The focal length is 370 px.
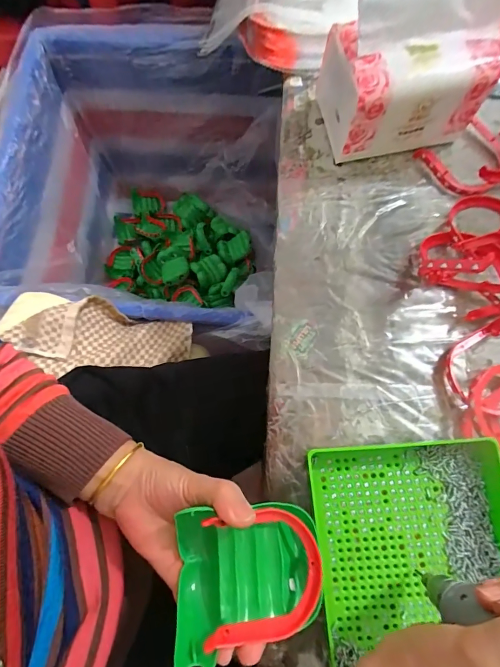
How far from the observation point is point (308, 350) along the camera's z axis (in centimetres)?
35.0

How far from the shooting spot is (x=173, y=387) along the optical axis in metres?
0.48

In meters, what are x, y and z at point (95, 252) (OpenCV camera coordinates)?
(-0.417, -0.216, 0.991)

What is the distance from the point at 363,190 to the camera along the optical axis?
38.5 cm

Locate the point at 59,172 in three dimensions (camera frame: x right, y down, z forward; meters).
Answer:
(-0.425, -0.355, 0.826)

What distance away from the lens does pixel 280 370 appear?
13.75 inches

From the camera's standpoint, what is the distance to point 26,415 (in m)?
0.28

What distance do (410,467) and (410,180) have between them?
28.0cm

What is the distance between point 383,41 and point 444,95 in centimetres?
6.9

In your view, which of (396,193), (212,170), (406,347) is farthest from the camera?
(212,170)

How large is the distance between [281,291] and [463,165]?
0.758 ft

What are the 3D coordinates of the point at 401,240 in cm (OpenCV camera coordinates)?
(14.9, -9.1, 36.8)

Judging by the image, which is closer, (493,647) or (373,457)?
(493,647)

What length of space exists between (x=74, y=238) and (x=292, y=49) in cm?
67.3

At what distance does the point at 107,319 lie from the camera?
2.104ft

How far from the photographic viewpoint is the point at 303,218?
38.0 cm

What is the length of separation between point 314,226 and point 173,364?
10.57 inches

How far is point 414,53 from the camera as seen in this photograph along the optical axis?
0.32 metres

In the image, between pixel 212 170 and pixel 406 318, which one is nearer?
pixel 406 318

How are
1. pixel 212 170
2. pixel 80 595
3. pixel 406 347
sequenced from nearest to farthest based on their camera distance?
pixel 80 595, pixel 406 347, pixel 212 170

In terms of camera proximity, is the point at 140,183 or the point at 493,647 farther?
the point at 140,183

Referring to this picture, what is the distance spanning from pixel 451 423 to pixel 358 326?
0.389 feet

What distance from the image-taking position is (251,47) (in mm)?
407
